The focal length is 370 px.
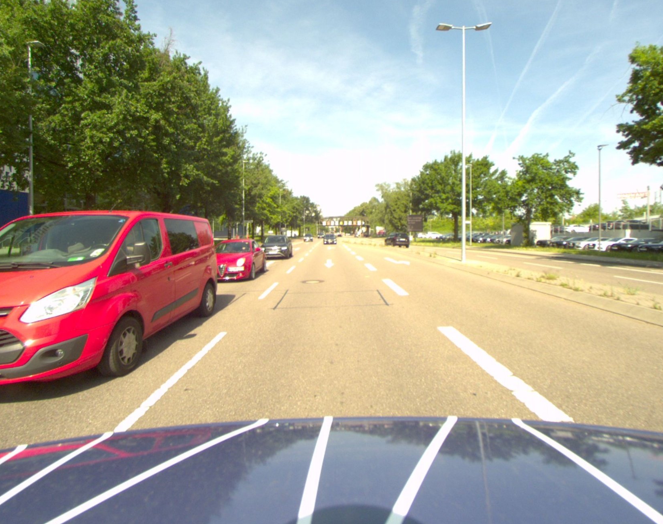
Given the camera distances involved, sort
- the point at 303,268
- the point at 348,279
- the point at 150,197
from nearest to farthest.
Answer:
the point at 348,279 < the point at 303,268 < the point at 150,197

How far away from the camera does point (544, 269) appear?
52.6 ft

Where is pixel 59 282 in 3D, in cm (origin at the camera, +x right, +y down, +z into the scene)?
(-281, 21, 378)

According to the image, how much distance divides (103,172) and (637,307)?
24406mm

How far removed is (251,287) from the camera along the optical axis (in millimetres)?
11801

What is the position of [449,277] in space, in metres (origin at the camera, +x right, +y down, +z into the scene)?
(4.05, 0.50, 12.77)

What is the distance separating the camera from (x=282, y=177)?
252 ft

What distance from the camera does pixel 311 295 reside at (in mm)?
10139

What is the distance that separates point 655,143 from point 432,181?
123 feet

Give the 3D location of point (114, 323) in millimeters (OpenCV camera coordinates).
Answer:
(-2361, 653, 4014)

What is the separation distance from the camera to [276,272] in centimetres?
1595

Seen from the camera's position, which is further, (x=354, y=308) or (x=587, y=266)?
(x=587, y=266)

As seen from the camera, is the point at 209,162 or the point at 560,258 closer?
the point at 560,258

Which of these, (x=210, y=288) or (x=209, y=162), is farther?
(x=209, y=162)

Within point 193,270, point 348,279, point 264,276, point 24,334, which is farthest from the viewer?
point 264,276

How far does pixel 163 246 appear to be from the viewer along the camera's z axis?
5.35 meters

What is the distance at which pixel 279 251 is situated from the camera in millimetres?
22398

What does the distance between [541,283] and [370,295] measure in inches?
172

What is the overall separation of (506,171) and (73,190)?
50017 mm

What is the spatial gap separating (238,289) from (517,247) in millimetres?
31755

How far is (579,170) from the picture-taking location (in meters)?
31.4

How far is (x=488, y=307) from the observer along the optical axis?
25.6 ft

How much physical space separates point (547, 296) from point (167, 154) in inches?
802
